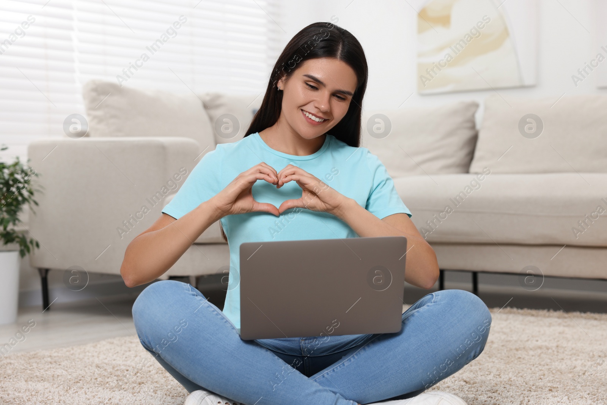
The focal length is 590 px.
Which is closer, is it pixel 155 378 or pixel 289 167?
pixel 289 167

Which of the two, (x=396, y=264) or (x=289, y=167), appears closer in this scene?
(x=396, y=264)

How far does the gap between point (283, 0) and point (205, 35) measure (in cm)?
72

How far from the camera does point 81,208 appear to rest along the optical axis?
2.46 metres

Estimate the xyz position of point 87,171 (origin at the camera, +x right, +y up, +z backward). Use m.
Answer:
(-0.89, 0.13, -2.43)

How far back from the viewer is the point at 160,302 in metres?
1.00

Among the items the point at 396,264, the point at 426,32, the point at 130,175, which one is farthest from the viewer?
the point at 426,32

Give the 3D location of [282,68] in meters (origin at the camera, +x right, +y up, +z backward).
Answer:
(-0.04, 0.28, -1.22)

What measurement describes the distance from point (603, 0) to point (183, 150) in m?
2.15

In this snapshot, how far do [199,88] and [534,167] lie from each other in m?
1.97

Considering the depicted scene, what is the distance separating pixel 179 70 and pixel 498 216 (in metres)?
2.06

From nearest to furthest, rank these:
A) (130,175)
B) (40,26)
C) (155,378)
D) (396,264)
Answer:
(396,264) < (155,378) < (130,175) < (40,26)

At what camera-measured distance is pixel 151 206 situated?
7.55ft

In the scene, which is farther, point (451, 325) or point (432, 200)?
point (432, 200)

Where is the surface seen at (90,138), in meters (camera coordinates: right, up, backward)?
(-0.88, 0.27, -2.45)

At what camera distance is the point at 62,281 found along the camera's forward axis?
9.27 ft

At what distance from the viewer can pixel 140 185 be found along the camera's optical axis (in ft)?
7.60

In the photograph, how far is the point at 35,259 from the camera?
103 inches

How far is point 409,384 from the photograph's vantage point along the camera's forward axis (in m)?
1.04

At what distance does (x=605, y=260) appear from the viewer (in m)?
2.16

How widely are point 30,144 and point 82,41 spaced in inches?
28.2

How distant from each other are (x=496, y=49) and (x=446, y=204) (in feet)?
4.25

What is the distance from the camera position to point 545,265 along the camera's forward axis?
2.24 metres
